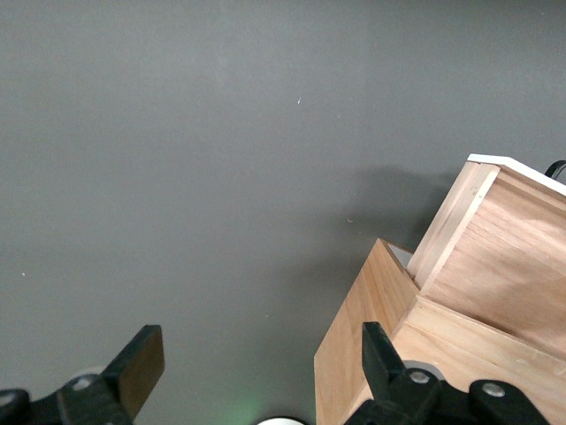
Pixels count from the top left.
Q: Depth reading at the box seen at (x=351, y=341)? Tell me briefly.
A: About 49.3 centimetres.
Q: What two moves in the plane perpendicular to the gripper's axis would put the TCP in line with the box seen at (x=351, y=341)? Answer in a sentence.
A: The alignment correction needed for the box seen at (x=351, y=341) in the gripper's own frame is 10.5 centimetres right and 14.6 centimetres down.
